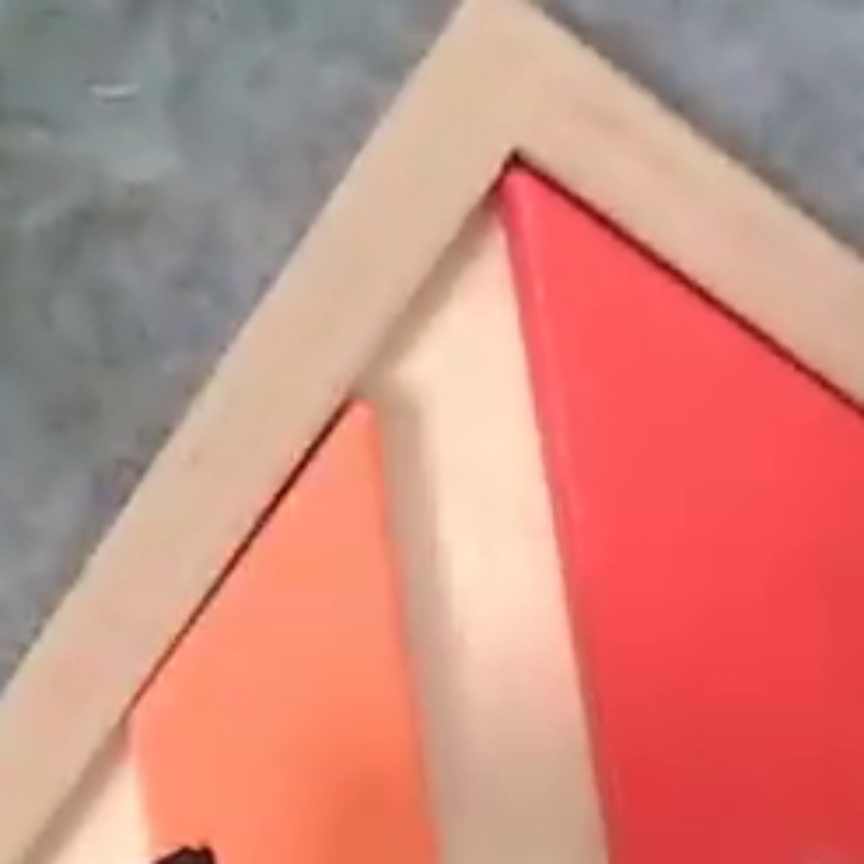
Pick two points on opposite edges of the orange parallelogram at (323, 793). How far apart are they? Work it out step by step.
Physical size ≈ 2.6 cm
Edge pixels: (143, 818), (424, 780)
Apparent size = √((424 − 143)² + (818 − 780)²) = 284 px
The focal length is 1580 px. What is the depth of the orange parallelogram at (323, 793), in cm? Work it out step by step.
Depth = focal length × physical size ÷ apparent size = 1580 × 2.6 ÷ 284 = 14.5 cm
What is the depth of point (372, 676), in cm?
14.4
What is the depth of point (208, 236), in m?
0.143
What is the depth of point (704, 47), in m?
0.141
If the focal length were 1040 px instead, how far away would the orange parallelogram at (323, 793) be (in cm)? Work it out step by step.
Depth = focal length × physical size ÷ apparent size = 1040 × 2.6 ÷ 284 = 9.5 cm
